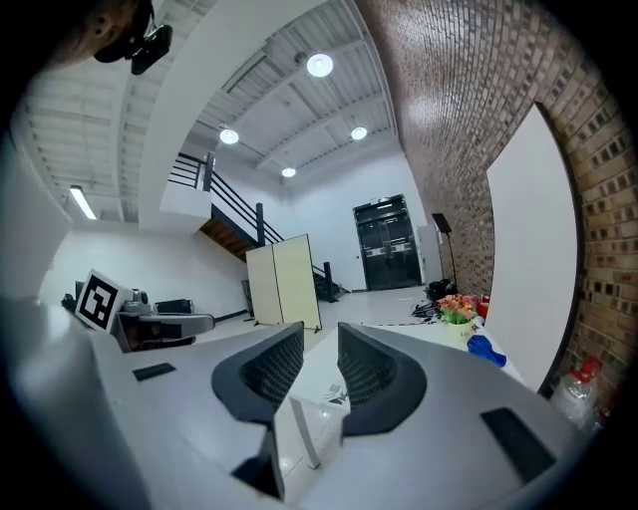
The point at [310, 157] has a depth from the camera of 6.06 m.
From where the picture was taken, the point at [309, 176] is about 6.53 m away.
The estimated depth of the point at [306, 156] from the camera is 5.96 m.
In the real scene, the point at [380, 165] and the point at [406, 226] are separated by 2.56 m, point to point.
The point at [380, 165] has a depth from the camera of 5.13 m.
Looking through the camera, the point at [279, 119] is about 3.87 m away.
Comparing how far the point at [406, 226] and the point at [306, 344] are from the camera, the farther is the point at [406, 226].
